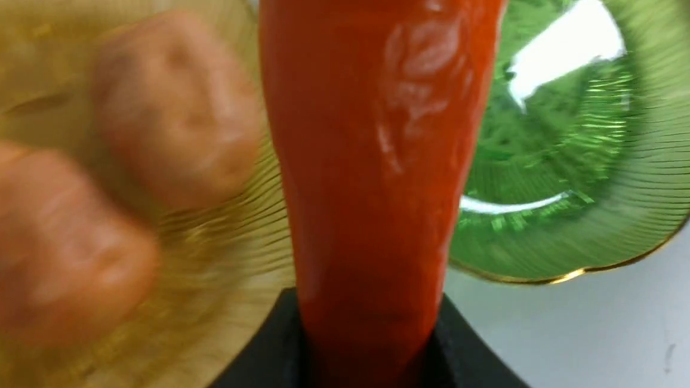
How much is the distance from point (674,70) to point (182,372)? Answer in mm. 338 millimetres
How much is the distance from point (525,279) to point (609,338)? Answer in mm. 84 millimetres
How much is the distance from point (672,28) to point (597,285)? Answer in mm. 174 millimetres
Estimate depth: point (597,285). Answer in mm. 315 millimetres
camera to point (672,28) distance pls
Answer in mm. 345 millimetres
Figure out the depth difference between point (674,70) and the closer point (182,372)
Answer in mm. 97 millimetres
